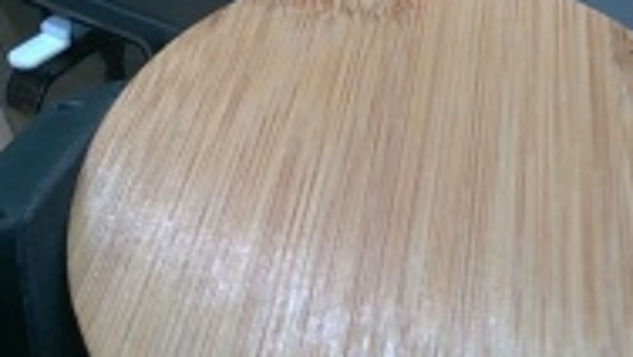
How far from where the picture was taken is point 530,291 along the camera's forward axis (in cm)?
6.1

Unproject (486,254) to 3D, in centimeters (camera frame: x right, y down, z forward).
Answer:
(1.4, 0.6, 6.3)

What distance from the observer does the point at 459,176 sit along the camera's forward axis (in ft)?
0.221

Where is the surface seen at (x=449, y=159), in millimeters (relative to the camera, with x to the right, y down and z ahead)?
(12, -2, 69)

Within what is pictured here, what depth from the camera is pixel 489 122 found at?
7.1 centimetres

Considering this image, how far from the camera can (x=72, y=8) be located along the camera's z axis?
0.753 ft

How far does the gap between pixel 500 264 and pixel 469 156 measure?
0.011 metres

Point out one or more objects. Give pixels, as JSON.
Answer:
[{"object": "jar", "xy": [425, 230]}]

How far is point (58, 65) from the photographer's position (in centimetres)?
23.6

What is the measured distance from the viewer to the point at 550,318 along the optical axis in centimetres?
6.0

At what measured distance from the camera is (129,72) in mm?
242

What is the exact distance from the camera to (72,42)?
0.237 m
